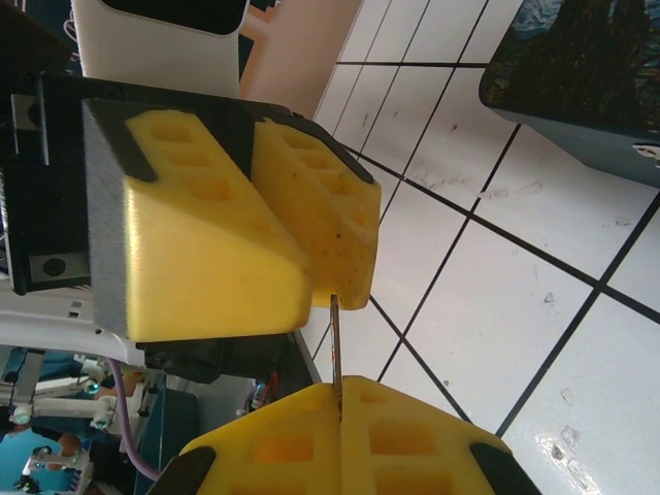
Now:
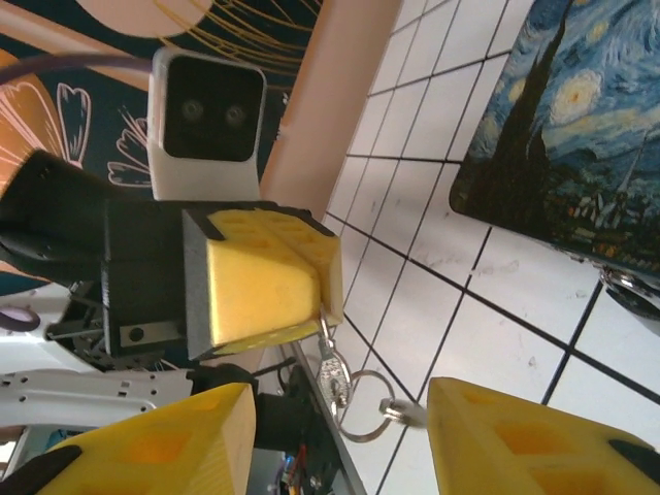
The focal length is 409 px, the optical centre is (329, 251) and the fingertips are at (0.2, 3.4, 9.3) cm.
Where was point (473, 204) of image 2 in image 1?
[517, 93]
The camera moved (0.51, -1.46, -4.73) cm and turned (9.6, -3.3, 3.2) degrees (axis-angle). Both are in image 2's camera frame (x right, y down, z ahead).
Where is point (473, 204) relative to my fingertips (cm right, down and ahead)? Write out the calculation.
Match in image 1: (517, 93)
Lens distortion: small
With the camera's turn undone = (517, 93) rotated by (-9.6, 3.3, -3.2) degrees = (529, 154)
Shift in x = 529 - 473 = 56 px
Pixels from centre = 529 - 329 = 200 px
Depth = (focal length * move right - pixels from centre * move ahead) / shift = (409 * 0.51 - 200 * (-4.73)) / 56 = (208.59 - (-946)) / 56 = 1154.59 / 56 = 20.6 cm
Right of the camera = (x - centre x) * depth / focal length = (473 - 329) * 20.6 / 409 = 7.3 cm
Down from the camera = (y - centre y) * depth / focal length = (204 - 251) * 20.6 / 409 = -2.4 cm
From the fingertips = (right, down, depth) - fingertips = (7.3, -2.4, 20.6) - (0.2, 3.4, 9.3) = (7.1, -5.8, 11.3) cm
If I closed now, would that point be between the fingertips? no
